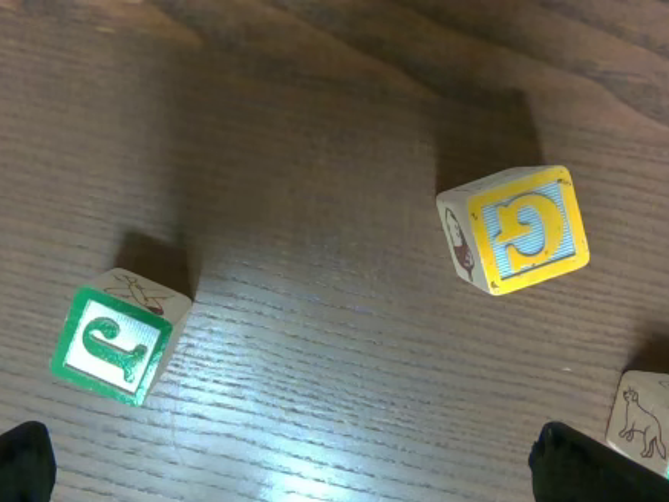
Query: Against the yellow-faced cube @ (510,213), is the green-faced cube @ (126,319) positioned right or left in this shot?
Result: left
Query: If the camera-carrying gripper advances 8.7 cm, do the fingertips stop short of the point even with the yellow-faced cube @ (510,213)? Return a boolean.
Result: false
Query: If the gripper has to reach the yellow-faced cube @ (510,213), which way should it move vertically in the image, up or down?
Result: up
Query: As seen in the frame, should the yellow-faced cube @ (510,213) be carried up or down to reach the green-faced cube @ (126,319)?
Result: down
